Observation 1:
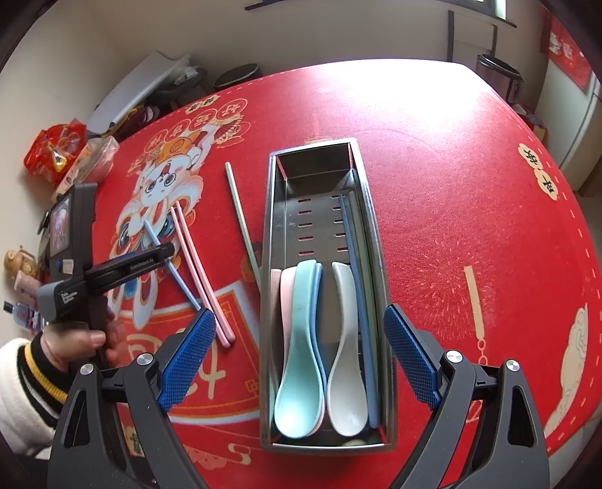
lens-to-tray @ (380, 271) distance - 16 centimeters
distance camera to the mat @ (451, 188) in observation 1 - 22 centimeters
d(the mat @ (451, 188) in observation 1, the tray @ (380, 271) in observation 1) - 15 centimeters
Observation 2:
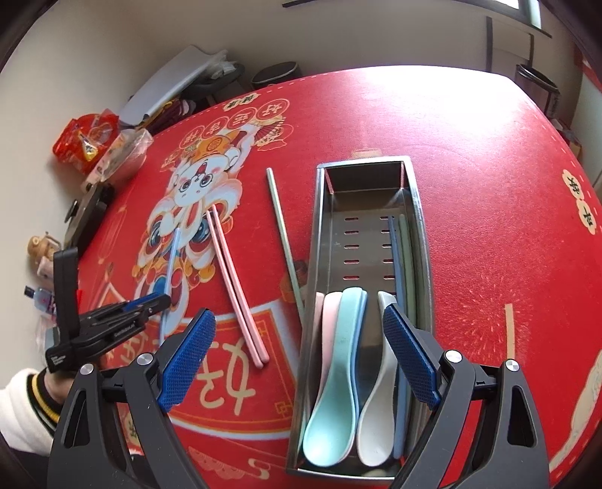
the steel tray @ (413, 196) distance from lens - 18 centimeters
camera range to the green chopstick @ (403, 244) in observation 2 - 20 centimeters
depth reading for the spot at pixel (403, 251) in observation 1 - 20 centimeters
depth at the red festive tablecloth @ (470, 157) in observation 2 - 22 centimeters
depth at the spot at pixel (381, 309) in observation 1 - 15 centimeters
